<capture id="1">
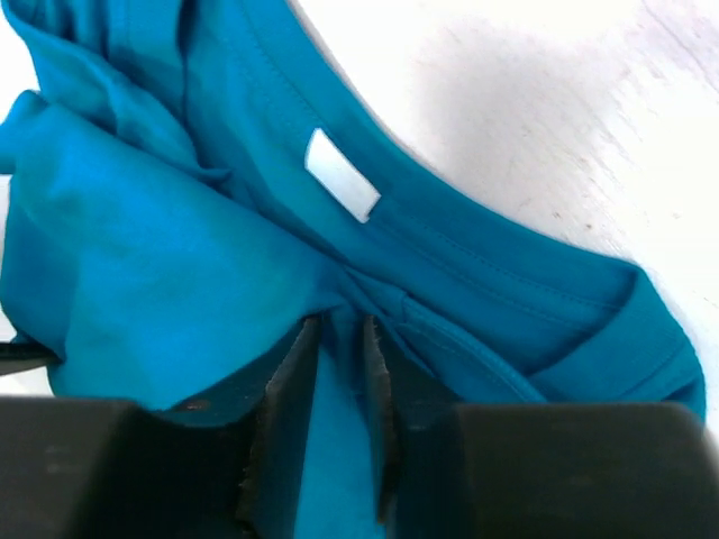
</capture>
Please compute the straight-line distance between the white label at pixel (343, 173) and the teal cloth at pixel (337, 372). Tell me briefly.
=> Straight line: 6.5 centimeters.
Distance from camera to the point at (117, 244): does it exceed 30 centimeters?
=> no
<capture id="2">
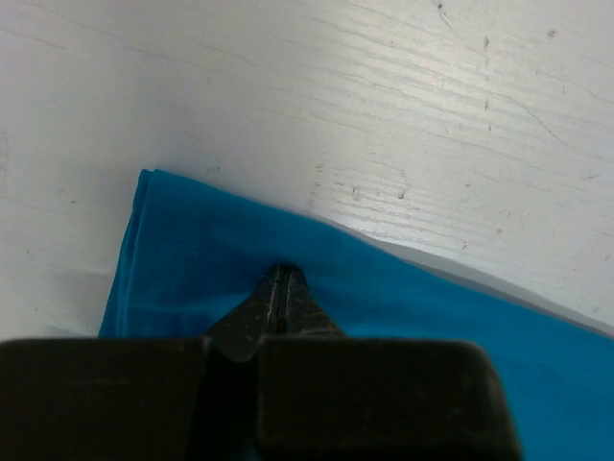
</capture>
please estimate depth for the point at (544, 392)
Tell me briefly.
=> About 17.5 centimeters.
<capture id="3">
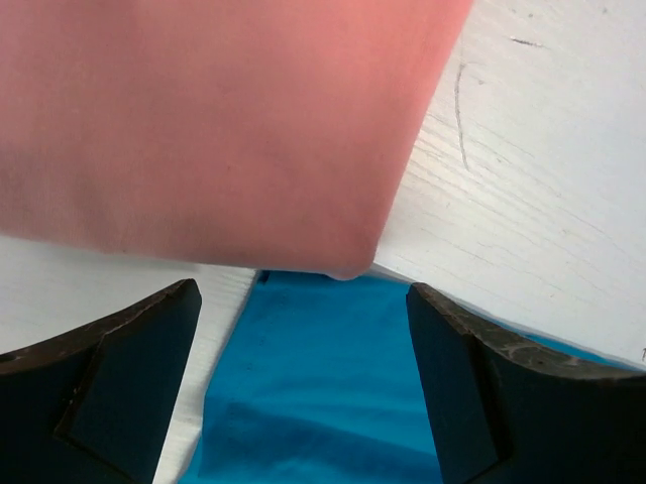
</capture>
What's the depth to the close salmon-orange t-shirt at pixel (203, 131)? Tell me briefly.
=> Somewhere near 10.5 centimeters.
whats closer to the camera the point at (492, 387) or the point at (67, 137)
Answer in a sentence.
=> That would be the point at (492, 387).
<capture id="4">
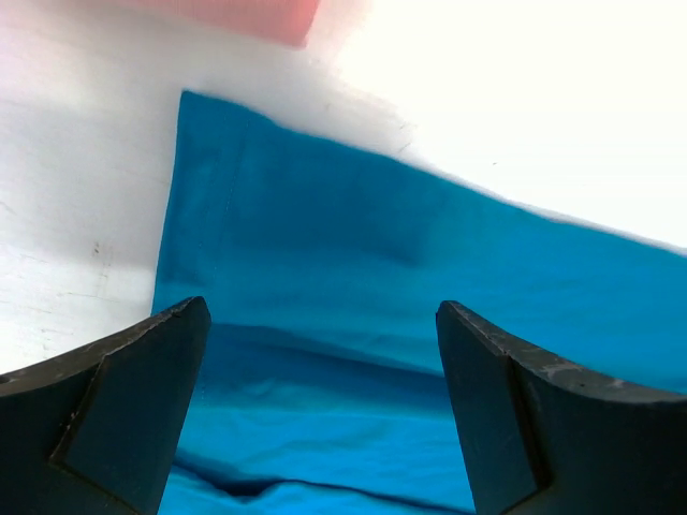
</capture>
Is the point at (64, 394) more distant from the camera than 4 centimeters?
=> yes
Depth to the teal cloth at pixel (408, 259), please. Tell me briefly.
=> Depth: 16.6 centimeters.
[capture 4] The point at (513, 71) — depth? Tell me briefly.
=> About 13.5 centimeters from the camera.
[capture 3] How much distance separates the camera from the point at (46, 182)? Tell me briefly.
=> Around 10.5 centimeters.
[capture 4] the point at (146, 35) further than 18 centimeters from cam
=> no
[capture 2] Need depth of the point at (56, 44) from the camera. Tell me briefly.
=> Approximately 11.2 centimeters.
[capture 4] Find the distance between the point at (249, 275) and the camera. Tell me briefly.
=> Approximately 16.5 centimeters.
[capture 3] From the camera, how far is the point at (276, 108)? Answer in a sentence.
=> The depth is 10.6 centimeters.
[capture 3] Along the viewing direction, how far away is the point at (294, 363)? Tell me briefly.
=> Close to 18.9 centimeters.
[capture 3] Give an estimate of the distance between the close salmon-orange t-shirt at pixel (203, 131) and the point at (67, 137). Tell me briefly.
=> Just about 3.4 centimeters.
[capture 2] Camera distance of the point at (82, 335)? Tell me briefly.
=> Estimated at 16.1 centimeters.
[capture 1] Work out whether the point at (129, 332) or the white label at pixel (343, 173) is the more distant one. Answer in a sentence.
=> The farther one is the point at (129, 332).
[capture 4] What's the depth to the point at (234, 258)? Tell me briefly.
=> 16.1 centimeters.
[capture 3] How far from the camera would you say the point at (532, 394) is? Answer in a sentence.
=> The camera is 6.2 centimeters from the point at (532, 394).
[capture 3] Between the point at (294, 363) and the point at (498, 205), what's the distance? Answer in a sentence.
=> The distance is about 11.7 centimeters.
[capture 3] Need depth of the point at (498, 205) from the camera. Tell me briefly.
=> About 16.8 centimeters from the camera.
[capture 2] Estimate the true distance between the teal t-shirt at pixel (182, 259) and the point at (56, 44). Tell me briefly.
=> About 7.9 centimeters.
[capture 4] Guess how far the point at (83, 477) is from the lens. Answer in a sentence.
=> It's about 7.9 centimeters away.
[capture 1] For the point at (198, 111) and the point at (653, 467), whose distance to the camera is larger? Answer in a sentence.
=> The point at (198, 111) is the farther one.
